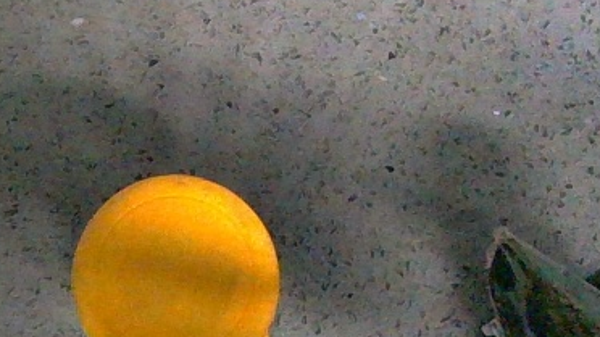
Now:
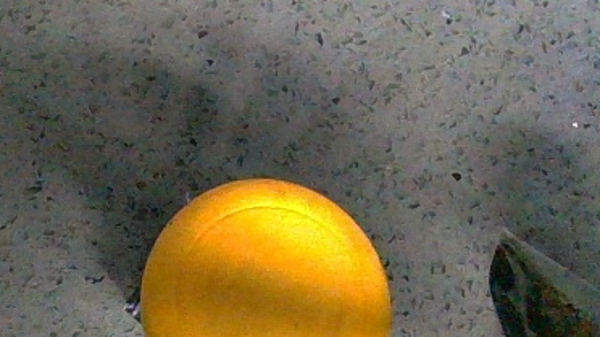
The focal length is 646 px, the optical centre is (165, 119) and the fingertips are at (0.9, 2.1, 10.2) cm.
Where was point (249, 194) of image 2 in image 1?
[155, 187]
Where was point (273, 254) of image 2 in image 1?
[175, 234]
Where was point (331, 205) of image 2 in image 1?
[226, 192]
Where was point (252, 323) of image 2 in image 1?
[159, 290]
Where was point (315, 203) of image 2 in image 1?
[211, 191]
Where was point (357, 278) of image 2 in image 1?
[246, 248]
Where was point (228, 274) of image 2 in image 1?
[137, 254]
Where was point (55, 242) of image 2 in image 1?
[32, 257]
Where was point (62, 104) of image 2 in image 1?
[32, 134]
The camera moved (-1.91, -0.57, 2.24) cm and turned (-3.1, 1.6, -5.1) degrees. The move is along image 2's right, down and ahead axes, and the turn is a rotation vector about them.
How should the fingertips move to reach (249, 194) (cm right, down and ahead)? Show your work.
In image 1: (155, 187)
Lens distortion: small
Without the rotation = (155, 187) rotated by (3.1, -1.6, 5.1) degrees = (133, 150)
Parallax in x = 133 - 249 = -116 px
Pixels from centre = 133 - 165 = -32 px
Depth = (focal length * move right - pixels from centre * move ahead) / parallax = (646 * (-1.91) - (-32) * 2.24) / (-116) = (-1233.86 - (-71.68)) / (-116) = -1162.18 / (-116) = 10.0 cm
Right of the camera = (x - centre x) * depth / focal length = (249 - 165) * 10.0 / 646 = 1.3 cm
Down from the camera = (y - centre y) * depth / focal length = (194 - 119) * 10.0 / 646 = 1.2 cm
From the fingertips = (right, down, depth) - fingertips = (1.3, 1.2, 10.0) - (0.9, 2.1, 10.2) = (0.4, -0.9, -0.2) cm
Is that point where the fingertips would close? yes
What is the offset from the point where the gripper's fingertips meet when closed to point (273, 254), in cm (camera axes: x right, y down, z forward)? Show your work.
In image 1: (175, 234)
Lens distortion: small
Without the rotation = (175, 234) rotated by (3.1, -1.6, 5.1) degrees = (148, 198)
Parallax in x = 148 - 273 = -125 px
Pixels from centre = 148 - 165 = -17 px
Depth = (focal length * move right - pixels from centre * move ahead) / parallax = (646 * (-1.91) - (-17) * 2.24) / (-125) = (-1233.86 - (-38.08)) / (-125) = -1195.78 / (-125) = 9.6 cm
Right of the camera = (x - centre x) * depth / focal length = (273 - 165) * 9.6 / 646 = 1.6 cm
Down from the camera = (y - centre y) * depth / focal length = (254 - 119) * 9.6 / 646 = 2.0 cm
From the fingertips = (right, down, depth) - fingertips = (1.6, 2.0, 9.6) - (0.9, 2.1, 10.2) = (0.7, -0.1, -0.6) cm
Is that point where the fingertips would close? yes
